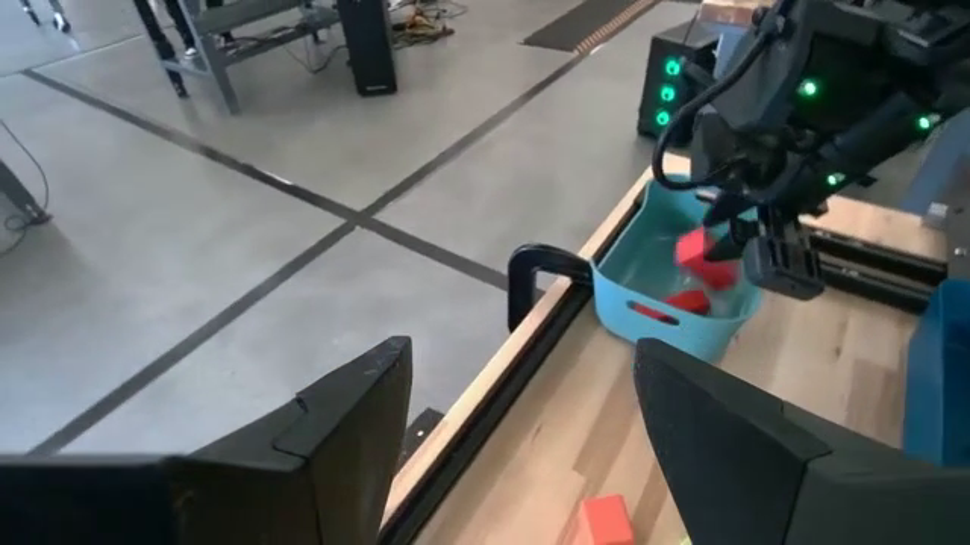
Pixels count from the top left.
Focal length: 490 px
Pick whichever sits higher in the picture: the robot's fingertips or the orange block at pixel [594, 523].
the robot's fingertips
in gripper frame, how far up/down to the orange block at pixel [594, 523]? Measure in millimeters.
213 down
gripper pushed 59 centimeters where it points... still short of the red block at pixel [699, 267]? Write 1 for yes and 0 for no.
0
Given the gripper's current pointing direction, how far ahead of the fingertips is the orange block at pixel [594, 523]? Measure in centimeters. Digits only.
15.7
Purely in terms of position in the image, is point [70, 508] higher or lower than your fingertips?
lower
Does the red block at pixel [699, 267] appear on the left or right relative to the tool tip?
right
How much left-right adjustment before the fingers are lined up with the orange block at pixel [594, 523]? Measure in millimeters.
61 to the right
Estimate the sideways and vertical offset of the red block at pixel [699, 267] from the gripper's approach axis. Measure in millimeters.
198 to the right, 101 down
